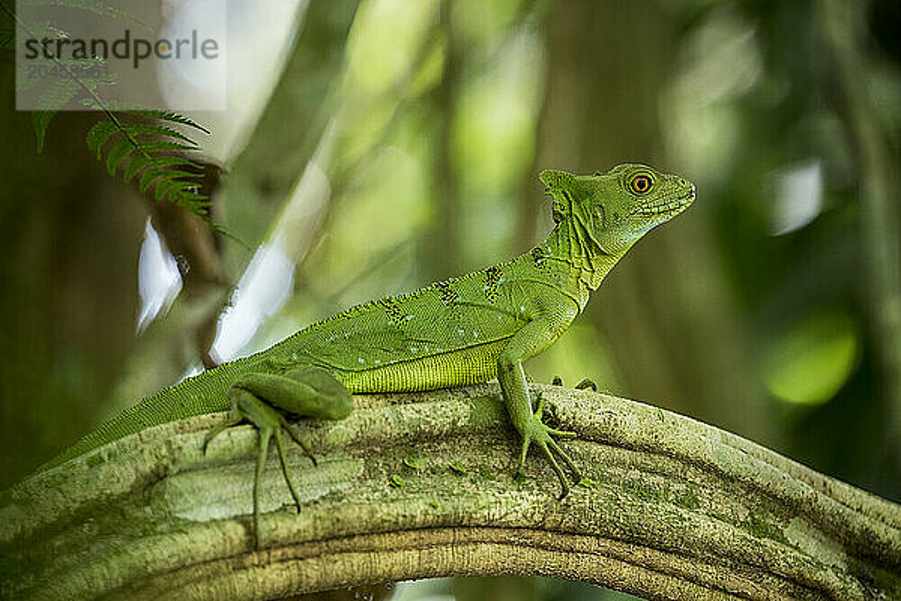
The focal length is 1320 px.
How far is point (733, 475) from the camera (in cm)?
42.9
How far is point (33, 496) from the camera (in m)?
0.346
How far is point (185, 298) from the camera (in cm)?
53.8
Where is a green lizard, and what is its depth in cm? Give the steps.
Location: (430, 331)
Edges: (42, 466), (691, 200)
Apparent span = √((691 − 42)² + (466 − 200)²) = 701 px
Real span ≈ 24.0 cm
Depth = focal length × real span / apparent span = 1320 × 24.0 / 701 = 45.2 cm
